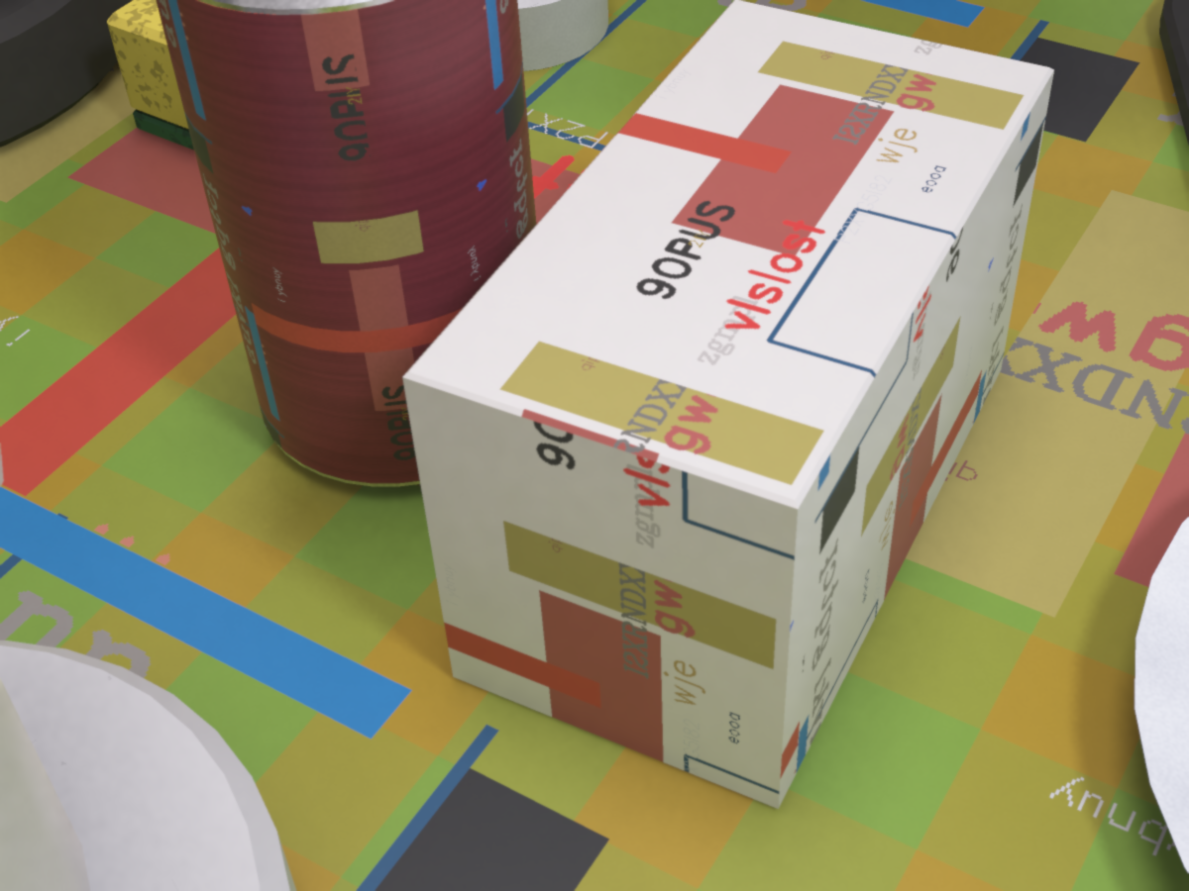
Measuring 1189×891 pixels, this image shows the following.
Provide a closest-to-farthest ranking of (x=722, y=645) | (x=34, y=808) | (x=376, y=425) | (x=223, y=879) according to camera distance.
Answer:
(x=34, y=808) < (x=223, y=879) < (x=722, y=645) < (x=376, y=425)

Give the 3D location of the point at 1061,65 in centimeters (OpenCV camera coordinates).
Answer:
(13.3, -10.9, 46.4)

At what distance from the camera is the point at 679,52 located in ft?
1.568

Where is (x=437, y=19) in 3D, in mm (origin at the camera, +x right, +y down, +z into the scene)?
(-27, -73, 279)

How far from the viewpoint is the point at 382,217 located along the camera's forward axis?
300mm

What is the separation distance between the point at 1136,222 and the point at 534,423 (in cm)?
22.2

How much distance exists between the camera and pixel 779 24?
333mm

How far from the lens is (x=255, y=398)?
14.86 inches

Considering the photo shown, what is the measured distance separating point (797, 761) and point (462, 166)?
12.5 cm

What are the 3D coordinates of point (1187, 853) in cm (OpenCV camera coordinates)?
(9.6, 6.6, 26.3)

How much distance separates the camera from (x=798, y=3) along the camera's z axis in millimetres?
495

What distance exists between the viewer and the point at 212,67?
28.4cm

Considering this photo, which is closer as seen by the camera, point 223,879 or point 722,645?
point 223,879

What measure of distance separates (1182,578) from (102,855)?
198 millimetres

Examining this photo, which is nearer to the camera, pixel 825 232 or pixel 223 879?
pixel 223 879

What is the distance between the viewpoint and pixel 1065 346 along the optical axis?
37.9 centimetres

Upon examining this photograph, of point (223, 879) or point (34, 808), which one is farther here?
point (223, 879)

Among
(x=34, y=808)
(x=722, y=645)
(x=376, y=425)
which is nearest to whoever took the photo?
(x=34, y=808)

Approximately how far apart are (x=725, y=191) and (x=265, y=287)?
93mm

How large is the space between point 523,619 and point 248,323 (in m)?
0.092

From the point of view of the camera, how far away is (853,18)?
488 mm

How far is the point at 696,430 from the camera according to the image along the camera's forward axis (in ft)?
0.815

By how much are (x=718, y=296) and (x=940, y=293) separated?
0.136ft
